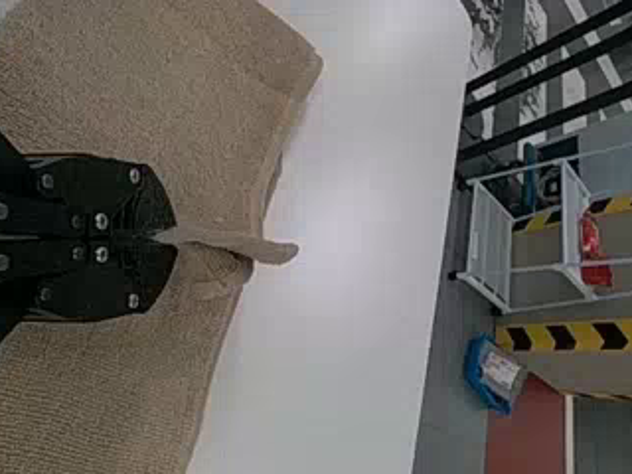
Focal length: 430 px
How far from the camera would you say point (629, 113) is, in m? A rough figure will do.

2.15 meters or so.

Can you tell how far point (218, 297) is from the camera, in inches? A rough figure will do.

Depth: 10 inches.

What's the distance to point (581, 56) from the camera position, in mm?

I'd say 1930 millimeters.

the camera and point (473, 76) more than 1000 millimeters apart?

yes

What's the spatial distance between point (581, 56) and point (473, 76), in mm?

~735 millimeters

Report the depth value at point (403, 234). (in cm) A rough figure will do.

Depth: 43 centimeters.

